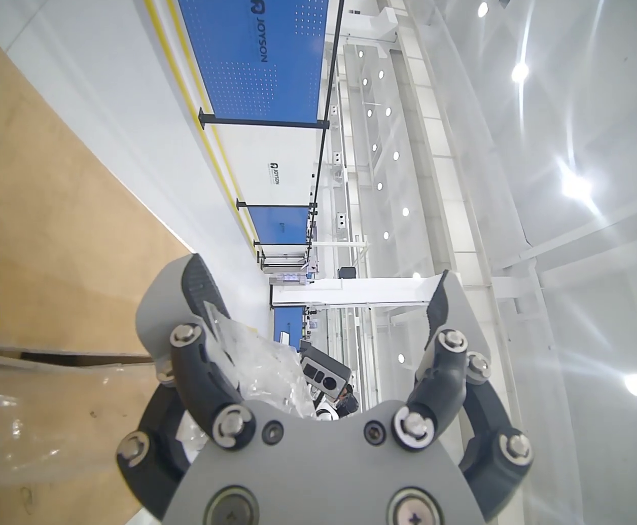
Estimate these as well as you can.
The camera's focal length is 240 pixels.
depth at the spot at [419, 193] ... 8.4 meters.
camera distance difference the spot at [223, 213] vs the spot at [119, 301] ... 2.8 meters.
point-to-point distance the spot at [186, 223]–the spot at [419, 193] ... 8.2 meters.
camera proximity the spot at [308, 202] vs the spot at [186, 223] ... The spot at [186, 223].
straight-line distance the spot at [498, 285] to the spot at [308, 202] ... 5.4 meters.
